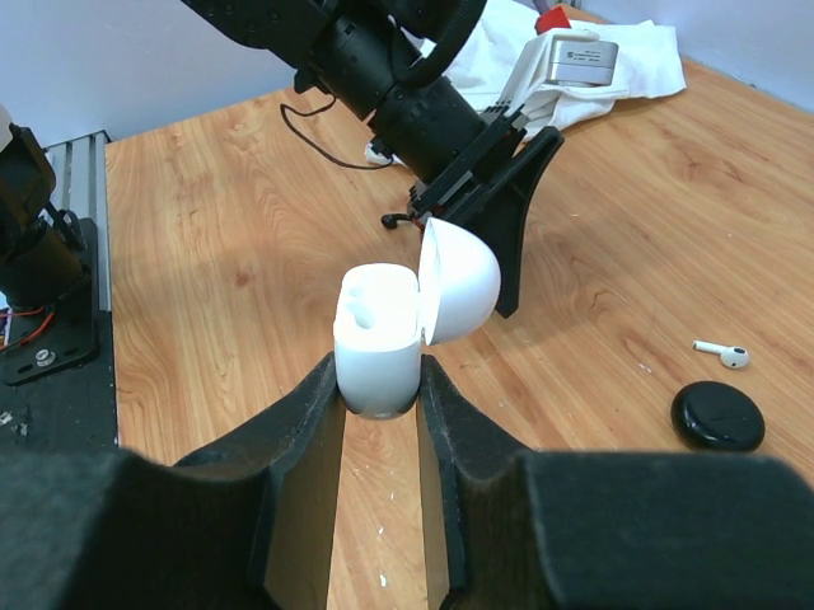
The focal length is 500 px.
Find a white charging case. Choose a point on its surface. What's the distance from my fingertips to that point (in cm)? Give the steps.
Where the fingertips would meet: at (381, 366), depth ≈ 14.9 cm
White charging case: at (391, 310), depth ≈ 11.5 cm
Ahead = object depth - fingertip depth = 11.5 - 14.9 = -3.4 cm
Right of the fingertips ≈ 0.4 cm
Down from the fingertips ≈ -1.7 cm
Straight-line distance = √(ahead² + right² + down²) = √((-3.4)² + 0.4² + (-1.7)²) = 3.8 cm
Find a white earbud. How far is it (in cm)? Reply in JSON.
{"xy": [733, 356], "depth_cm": 32.6}
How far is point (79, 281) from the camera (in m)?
0.44
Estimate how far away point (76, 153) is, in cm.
62.6
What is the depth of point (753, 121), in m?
0.51
